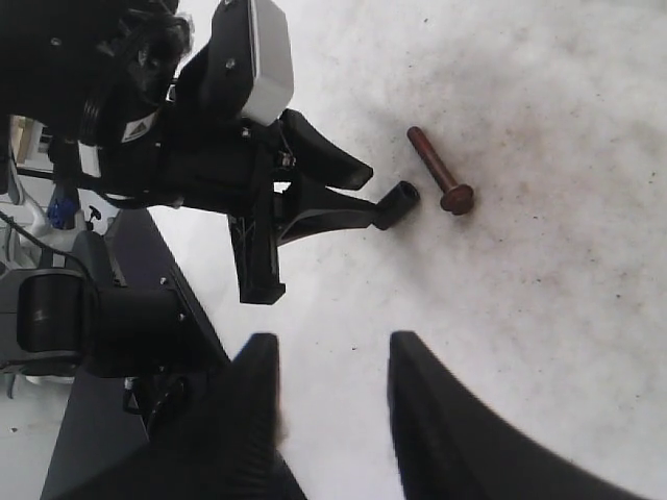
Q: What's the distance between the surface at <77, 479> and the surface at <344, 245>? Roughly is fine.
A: About 74 cm.
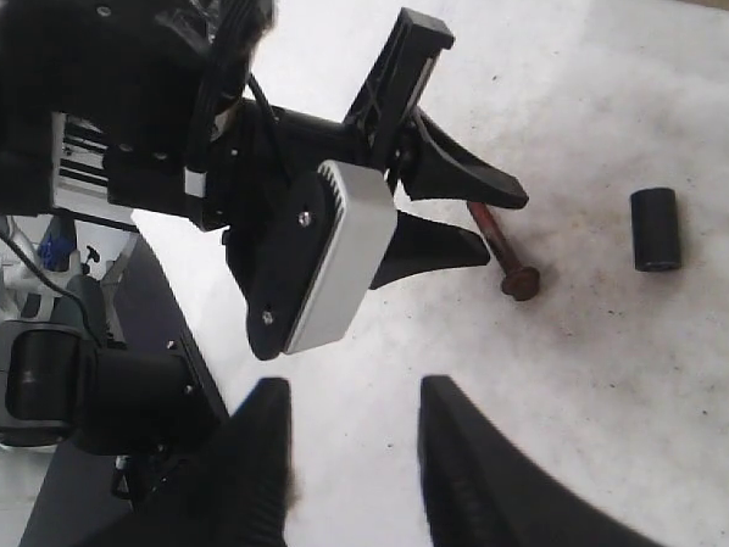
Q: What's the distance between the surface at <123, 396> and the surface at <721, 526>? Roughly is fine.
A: About 48 cm.
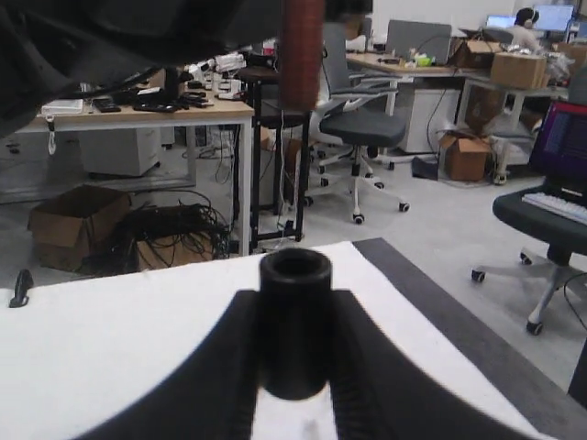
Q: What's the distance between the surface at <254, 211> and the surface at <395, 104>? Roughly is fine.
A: About 206 cm.
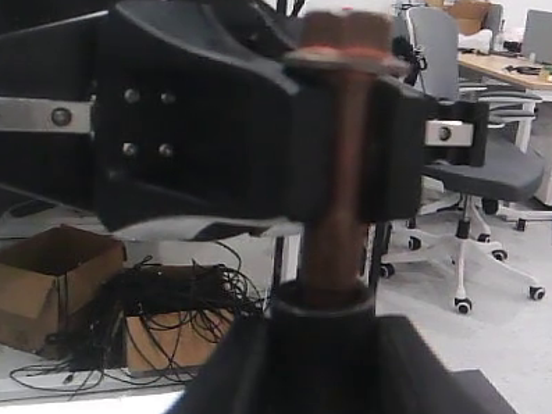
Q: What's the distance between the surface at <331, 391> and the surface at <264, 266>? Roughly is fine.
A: About 269 cm.
